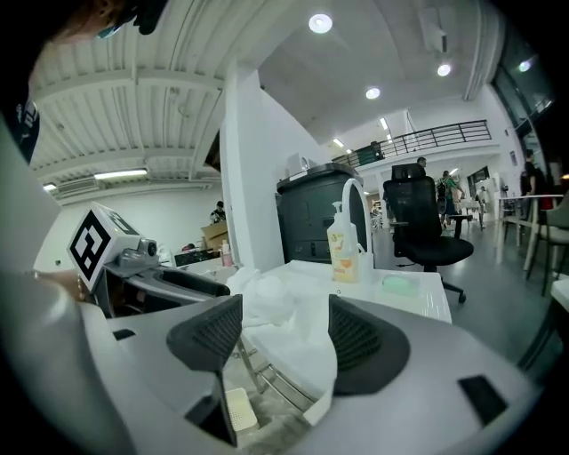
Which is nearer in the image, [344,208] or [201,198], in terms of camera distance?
[344,208]

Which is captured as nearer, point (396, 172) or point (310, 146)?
point (396, 172)

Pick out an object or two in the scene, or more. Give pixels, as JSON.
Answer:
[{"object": "small cream perforated basket", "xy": [237, 407]}]

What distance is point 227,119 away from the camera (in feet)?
2.769

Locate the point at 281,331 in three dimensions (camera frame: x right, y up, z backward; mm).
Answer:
(-3, -248, -290)

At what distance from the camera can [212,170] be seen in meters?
2.965

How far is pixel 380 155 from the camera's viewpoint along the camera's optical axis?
14.233 ft

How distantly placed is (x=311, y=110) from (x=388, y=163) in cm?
353.0

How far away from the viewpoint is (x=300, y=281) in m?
0.610

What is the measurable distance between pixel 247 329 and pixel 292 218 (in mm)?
725

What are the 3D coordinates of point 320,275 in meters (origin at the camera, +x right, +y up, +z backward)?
(0.173, -0.196, -0.588)

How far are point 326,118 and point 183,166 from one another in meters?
5.358

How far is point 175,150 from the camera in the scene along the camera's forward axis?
203.0 cm

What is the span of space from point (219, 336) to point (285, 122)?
331.6 cm

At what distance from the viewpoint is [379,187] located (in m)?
4.568

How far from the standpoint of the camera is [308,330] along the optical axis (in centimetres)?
30.1

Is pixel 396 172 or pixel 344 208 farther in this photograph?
pixel 396 172

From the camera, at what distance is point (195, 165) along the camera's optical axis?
2545mm
